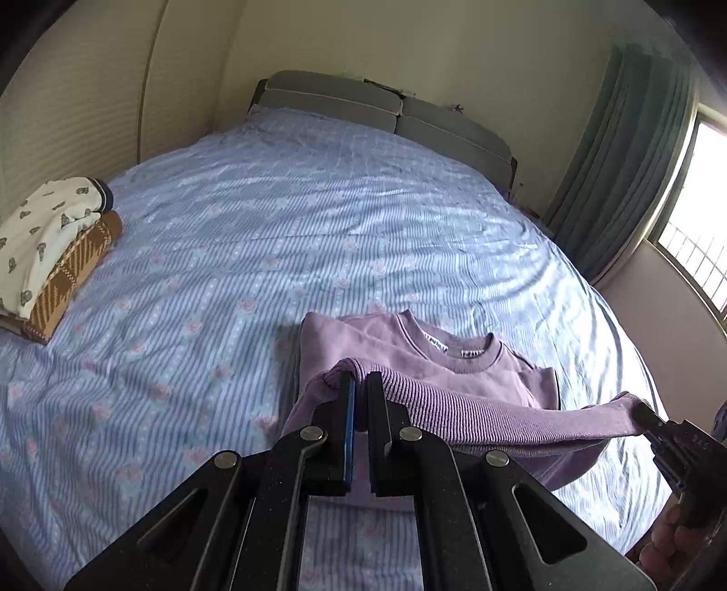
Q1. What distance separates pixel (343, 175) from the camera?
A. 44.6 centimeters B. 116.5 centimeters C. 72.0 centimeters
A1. C. 72.0 centimeters

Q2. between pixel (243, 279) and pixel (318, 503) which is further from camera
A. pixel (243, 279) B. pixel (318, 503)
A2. A. pixel (243, 279)

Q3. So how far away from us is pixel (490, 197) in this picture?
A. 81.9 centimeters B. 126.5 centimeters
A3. B. 126.5 centimeters

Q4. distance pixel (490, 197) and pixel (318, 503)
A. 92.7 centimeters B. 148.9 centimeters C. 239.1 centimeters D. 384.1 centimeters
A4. B. 148.9 centimeters

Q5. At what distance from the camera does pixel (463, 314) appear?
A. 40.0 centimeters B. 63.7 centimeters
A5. A. 40.0 centimeters

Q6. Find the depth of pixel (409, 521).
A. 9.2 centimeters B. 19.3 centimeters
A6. B. 19.3 centimeters

